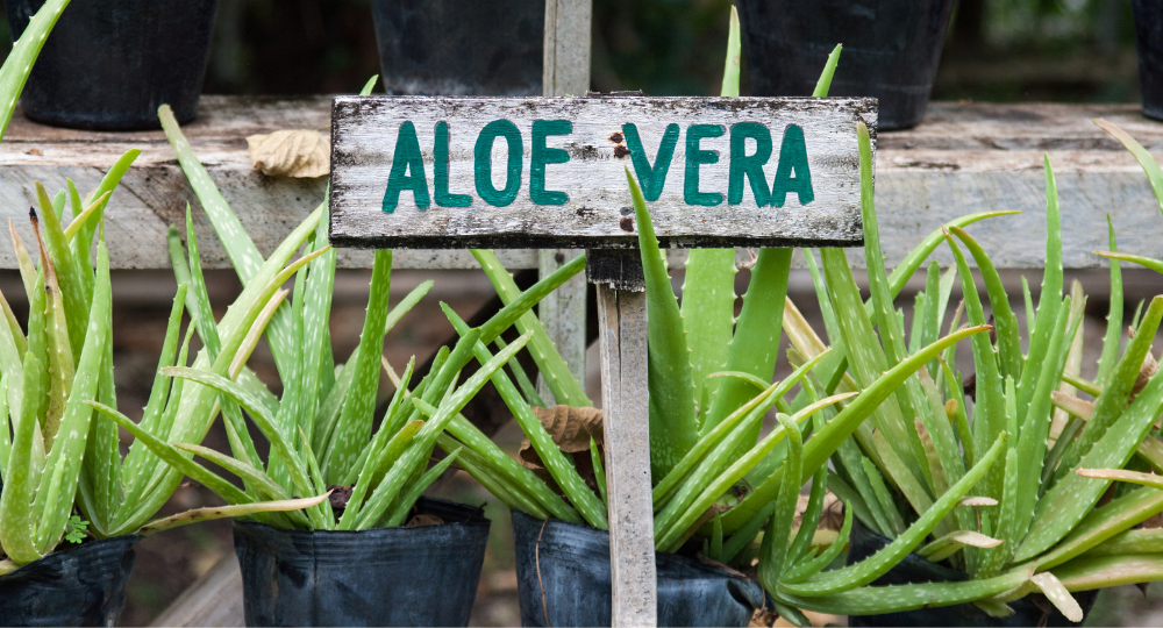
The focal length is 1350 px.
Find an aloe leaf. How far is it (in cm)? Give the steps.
Position in the image: (713, 272)
Endpoints: (699, 419), (734, 7)
Span in the image = √((734 - 699)² + (419 - 7)²) = 413 px
Physical span ≈ 27.1 cm
Depth = focal length × physical span / span in the image = 1350 × 27.1 / 413 = 88.6 cm
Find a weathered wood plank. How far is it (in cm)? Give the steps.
Position in the image: (591, 171)
Endpoints: (335, 171), (856, 171)
Span in the image = 856 - 335 = 521 px
Physical span ≈ 27.9 cm
Depth = focal length × physical span / span in the image = 1350 × 27.9 / 521 = 72.3 cm
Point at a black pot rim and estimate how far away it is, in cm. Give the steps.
Position in the image: (392, 530)
Endpoints: (234, 523), (485, 516)
Span in the image = √((485 - 234)² + (523 - 516)²) = 251 px
Physical span ≈ 15.5 cm
Depth = focal length × physical span / span in the image = 1350 × 15.5 / 251 = 83.4 cm
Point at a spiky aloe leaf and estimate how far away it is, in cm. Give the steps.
Position in the image: (76, 416)
Endpoints: (45, 551), (104, 244)
Span in the image = √((104 - 45)² + (551 - 244)²) = 313 px
Physical span ≈ 16.7 cm
Depth = focal length × physical span / span in the image = 1350 × 16.7 / 313 = 72.0 cm
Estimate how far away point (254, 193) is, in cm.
96.1
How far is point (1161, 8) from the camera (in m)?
1.199
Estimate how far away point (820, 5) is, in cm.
111.3
